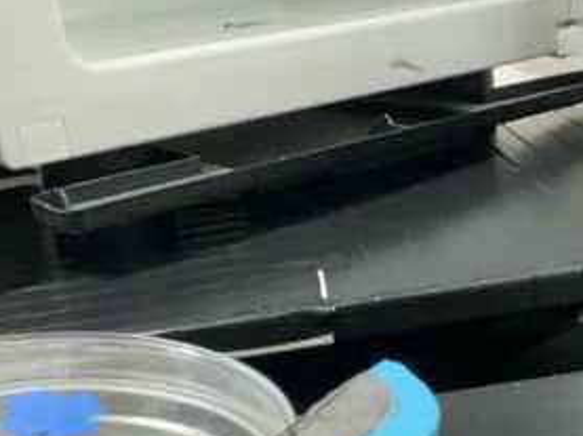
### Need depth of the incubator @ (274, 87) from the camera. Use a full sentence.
The distance from the camera to the incubator @ (274, 87) is 17.1 in.

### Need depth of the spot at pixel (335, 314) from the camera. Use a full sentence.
The distance from the camera to the spot at pixel (335, 314) is 11.8 in.

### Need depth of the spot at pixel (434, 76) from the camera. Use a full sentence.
The distance from the camera to the spot at pixel (434, 76) is 19.1 in.

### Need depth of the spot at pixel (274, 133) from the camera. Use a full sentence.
The distance from the camera to the spot at pixel (274, 133) is 18.5 in.

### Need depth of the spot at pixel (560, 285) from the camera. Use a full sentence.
The distance from the camera to the spot at pixel (560, 285) is 11.8 in.

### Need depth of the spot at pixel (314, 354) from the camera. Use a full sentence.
The distance from the camera to the spot at pixel (314, 354) is 12.1 in.

